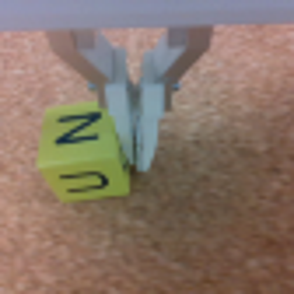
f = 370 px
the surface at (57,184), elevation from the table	0.9 inches
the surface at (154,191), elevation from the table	0.0 inches
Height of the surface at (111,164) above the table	1.3 inches
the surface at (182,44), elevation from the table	1.5 inches
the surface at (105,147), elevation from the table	1.6 inches
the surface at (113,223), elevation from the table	0.0 inches
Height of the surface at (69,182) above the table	1.0 inches
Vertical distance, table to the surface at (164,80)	0.6 inches
